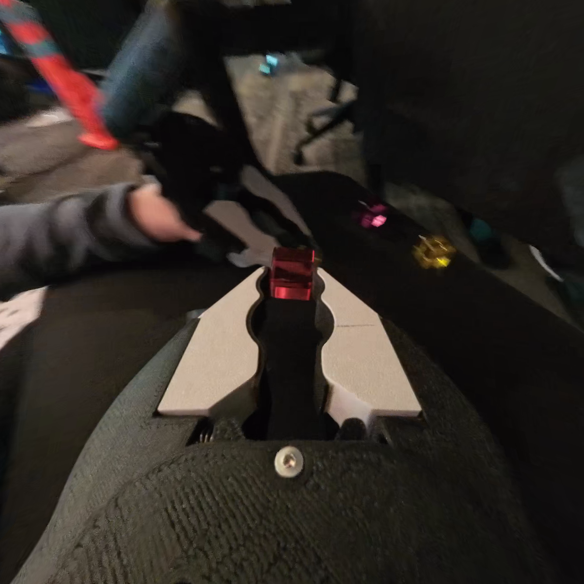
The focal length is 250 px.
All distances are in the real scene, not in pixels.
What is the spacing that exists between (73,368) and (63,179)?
1.759m

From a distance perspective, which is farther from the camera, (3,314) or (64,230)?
(3,314)

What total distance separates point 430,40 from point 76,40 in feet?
1.578

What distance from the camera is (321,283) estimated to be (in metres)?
0.119

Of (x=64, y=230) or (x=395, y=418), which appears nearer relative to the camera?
(x=395, y=418)

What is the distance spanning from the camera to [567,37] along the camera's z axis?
160 millimetres

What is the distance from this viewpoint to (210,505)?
4.4cm

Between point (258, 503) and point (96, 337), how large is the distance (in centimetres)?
25.5

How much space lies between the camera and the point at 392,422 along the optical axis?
61 mm

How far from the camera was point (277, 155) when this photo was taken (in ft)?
4.447

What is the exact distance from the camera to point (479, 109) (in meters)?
0.222

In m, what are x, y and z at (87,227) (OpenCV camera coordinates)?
(-0.187, -0.059, 0.225)

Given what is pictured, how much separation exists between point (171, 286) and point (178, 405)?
0.214 metres

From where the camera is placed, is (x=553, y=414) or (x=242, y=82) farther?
(x=242, y=82)

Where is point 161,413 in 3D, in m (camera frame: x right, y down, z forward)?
(-0.034, 0.031, 0.063)

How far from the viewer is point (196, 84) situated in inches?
5.50

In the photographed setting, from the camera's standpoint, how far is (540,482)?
0.466 ft
